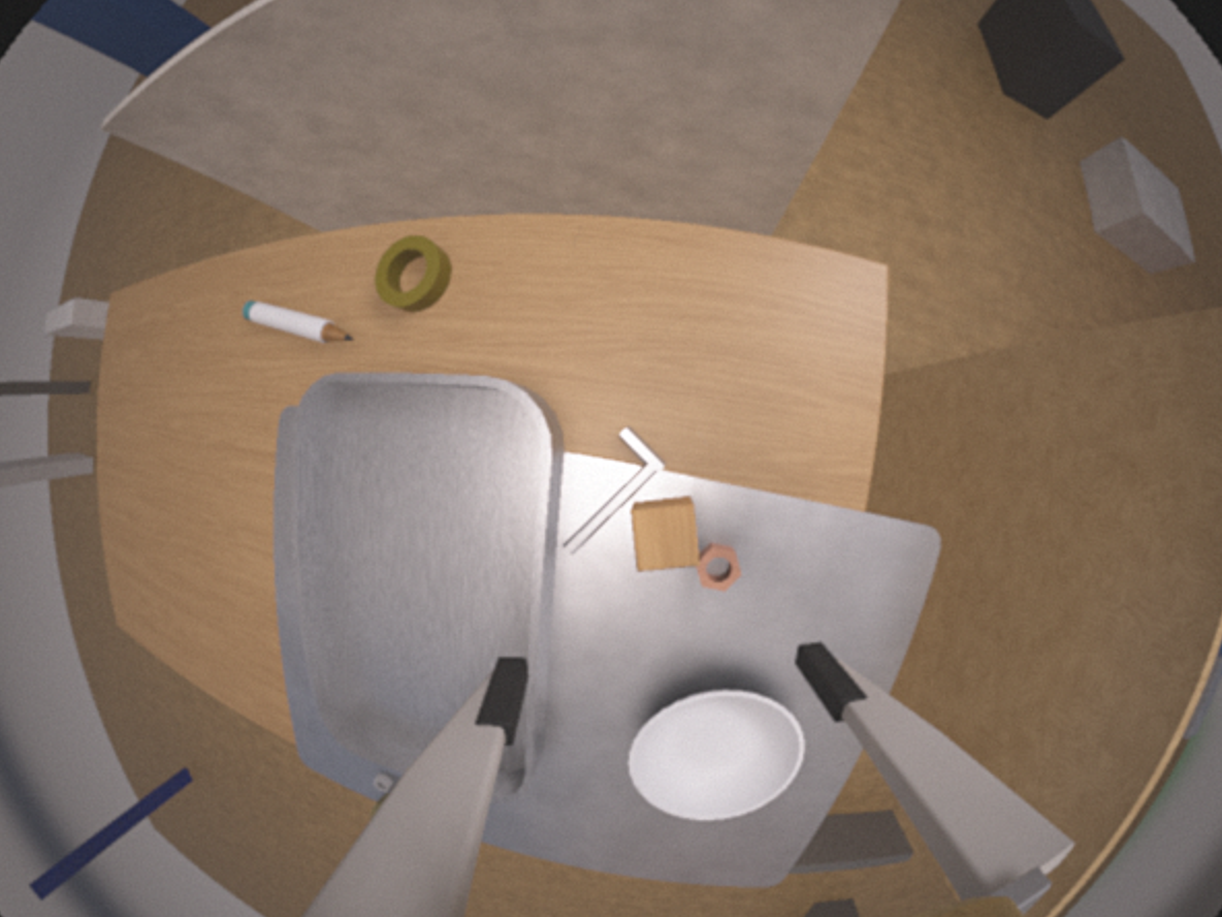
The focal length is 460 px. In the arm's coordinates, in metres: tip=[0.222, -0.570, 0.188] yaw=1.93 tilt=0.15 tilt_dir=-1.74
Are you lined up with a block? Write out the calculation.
Block: at (665, 533)
Where the gripper would land: (665, 563)
Offset right in the picture ≈ 0.000 m
Offset up in the picture ≈ 0.017 m
Picture right, in the arm's axes = (cos(yaw), sin(yaw)) = (cos(1.93), sin(1.93)) = (-0.352, 0.936)
Picture up, in the arm's axes = (-sin(yaw), cos(yaw)) = (-0.936, -0.352)
Move = offset right * picture right + offset up * picture up = 0.000 * (-0.352, 0.936) + 0.017 * (-0.936, -0.352) = (-0.016, -0.006) m
Goal = tip + move = (0.222, -0.570) + (-0.016, -0.006) = (0.206, -0.576) m
Distance to move = sqrt((-0.016)^2 + (-0.006)^2) = 0.017 m
Lined up (within 0.02 m)? 0.017 < 0.02, so yes
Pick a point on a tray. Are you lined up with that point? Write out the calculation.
Tray: at (424, 556)
Where the gripper would land: (665, 563)
Offset right in the picture ≈ -0.166 m
Offset up in the picture ≈ -0.010 m
Picture right, in the arm's axes = (cos(yaw), sin(yaw)) = (cos(1.93), sin(1.93)) = (-0.352, 0.936)
Picture up, in the arm's axes = (-sin(yaw), cos(yaw)) = (-0.936, -0.352)
Move = offset right * picture right + offset up * picture up = -0.166 * (-0.352, 0.936) + (-0.010) * (-0.936, -0.352) = (0.068, -0.152) m
Goal = tip + move = (0.222, -0.570) + (0.068, -0.152) = (0.290, -0.722) m
Distance to move = sqrt(0.068^2 + (-0.152)^2) = 0.167 m
Lined up (within 0.02 m)? 0.167 >= 0.02, so no
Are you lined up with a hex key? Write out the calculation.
Hex key: at (624, 492)
Where the gripper would land: (665, 563)
Offset right in the picture ≈ -0.025 m
Offset up in the picture ≈ 0.036 m
Picture right, in the arm's axes = (cos(yaw), sin(yaw)) = (cos(1.93), sin(1.93)) = (-0.352, 0.936)
Picture up, in the arm's axes = (-sin(yaw), cos(yaw)) = (-0.936, -0.352)
Move = offset right * picture right + offset up * picture up = -0.025 * (-0.352, 0.936) + 0.036 * (-0.936, -0.352) = (-0.025, -0.036) m
Goal = tip + move = (0.222, -0.570) + (-0.025, -0.036) = (0.197, -0.606) m
Distance to move = sqrt((-0.025)^2 + (-0.036)^2) = 0.044 m
Lined up (within 0.02 m)? 0.044 >= 0.02, so no
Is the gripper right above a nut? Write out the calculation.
Nut: at (727, 575)
Where the gripper would land: (665, 563)
Offset right in the picture ≈ 0.040 m
Offset up in the picture ≈ -0.016 m
Picture right, in the arm's axes = (cos(yaw), sin(yaw)) = (cos(1.93), sin(1.93)) = (-0.352, 0.936)
Picture up, in the arm's axes = (-sin(yaw), cos(yaw)) = (-0.936, -0.352)
Move = offset right * picture right + offset up * picture up = 0.040 * (-0.352, 0.936) + (-0.016) * (-0.936, -0.352) = (0.001, 0.043) m
Goal = tip + move = (0.222, -0.570) + (0.001, 0.043) = (0.223, -0.527) m
Distance to move = sqrt(0.001^2 + 0.043^2) = 0.043 m
Lined up (within 0.02 m)? 0.043 >= 0.02, so no
